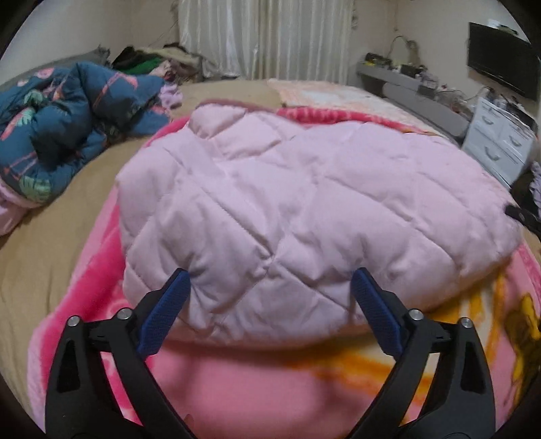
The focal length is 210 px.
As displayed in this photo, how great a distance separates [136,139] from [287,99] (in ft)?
2.028

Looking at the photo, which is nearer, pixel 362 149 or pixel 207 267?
pixel 207 267

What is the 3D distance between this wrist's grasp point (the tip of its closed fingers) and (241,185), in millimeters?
57

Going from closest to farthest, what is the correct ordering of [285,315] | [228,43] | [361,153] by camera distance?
1. [285,315]
2. [361,153]
3. [228,43]

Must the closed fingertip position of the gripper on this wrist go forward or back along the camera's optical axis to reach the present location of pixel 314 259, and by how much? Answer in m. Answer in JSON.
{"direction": "back", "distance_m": 0.019}

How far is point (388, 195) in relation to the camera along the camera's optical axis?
0.407 ft

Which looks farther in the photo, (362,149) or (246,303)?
(362,149)

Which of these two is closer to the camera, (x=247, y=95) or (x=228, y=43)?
(x=247, y=95)

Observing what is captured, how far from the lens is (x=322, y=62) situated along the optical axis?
209.5 centimetres

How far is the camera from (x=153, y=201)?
0.404 ft

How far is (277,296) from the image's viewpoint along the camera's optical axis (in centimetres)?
11.1

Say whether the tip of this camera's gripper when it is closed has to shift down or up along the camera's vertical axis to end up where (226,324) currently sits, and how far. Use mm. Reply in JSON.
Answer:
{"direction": "down", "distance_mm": 34}

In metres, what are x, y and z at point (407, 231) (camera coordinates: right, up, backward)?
(0.089, -0.011, -0.113)

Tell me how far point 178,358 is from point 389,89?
254.5 cm

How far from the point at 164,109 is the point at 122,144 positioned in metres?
0.215

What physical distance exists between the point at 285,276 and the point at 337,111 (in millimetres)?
579

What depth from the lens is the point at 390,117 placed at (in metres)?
0.718

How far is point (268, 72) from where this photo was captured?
211.8cm

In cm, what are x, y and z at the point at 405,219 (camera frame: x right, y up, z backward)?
(8.9, -0.3, -11.6)

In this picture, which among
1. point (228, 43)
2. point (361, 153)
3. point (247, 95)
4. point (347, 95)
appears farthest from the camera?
point (228, 43)

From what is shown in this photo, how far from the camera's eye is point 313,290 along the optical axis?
0.111 meters

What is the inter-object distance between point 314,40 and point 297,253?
2.857 metres

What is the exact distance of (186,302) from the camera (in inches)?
4.36

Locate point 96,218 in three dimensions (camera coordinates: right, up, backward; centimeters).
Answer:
(-30.4, -0.7, -27.3)

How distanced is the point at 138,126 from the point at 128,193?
0.572 metres

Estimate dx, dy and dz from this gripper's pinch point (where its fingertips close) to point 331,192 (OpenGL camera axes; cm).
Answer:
(4.0, 4.9, -0.1)

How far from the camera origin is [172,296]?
88 millimetres
